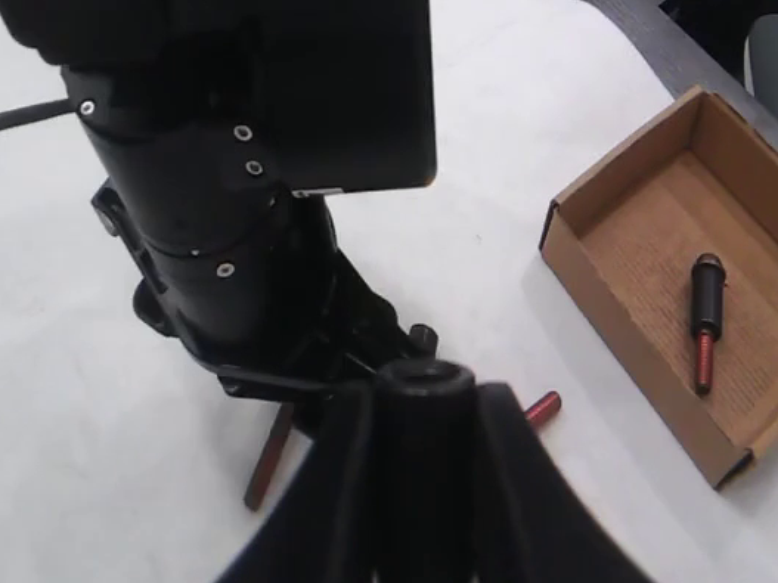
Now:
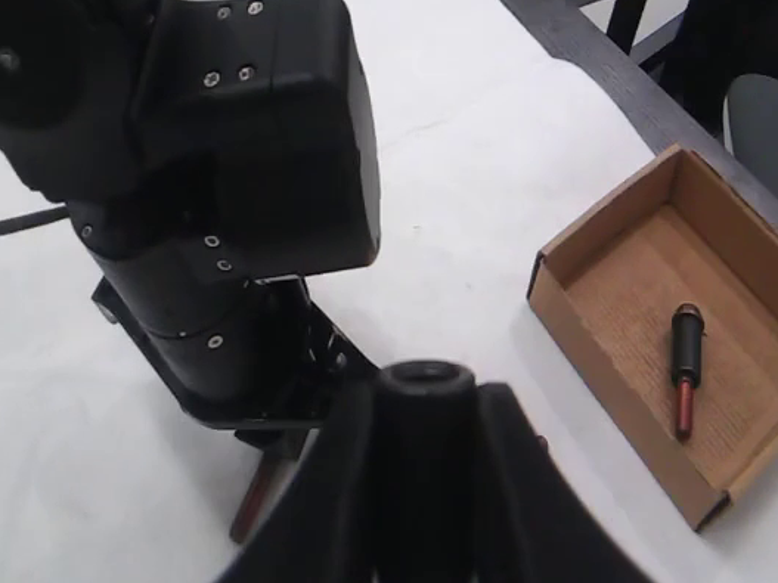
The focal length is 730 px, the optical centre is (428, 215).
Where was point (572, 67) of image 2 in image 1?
[587, 6]
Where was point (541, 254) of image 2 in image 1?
[554, 203]
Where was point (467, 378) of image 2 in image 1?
on the gripper
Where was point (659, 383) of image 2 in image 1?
[677, 335]
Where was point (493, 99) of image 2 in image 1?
[504, 41]
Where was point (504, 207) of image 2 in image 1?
[515, 154]
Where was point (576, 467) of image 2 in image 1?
[591, 422]
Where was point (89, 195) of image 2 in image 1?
moved
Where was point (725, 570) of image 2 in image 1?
[746, 527]
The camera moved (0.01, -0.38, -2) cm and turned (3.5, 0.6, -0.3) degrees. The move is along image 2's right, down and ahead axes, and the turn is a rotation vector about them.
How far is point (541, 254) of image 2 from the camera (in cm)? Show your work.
Same point in image 1: (554, 203)
Lens distortion: small
Without the rotation = (554, 203) rotated by (-3.5, -0.6, 0.3) degrees = (546, 248)
Shift in y = 248 - 254 = -6 px, too small to triangulate
Depth by eye ~ 41.5 cm
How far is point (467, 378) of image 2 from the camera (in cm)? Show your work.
Same point in image 1: it moves with the camera, so can't triangulate
Depth by eye ~ 10.7 cm
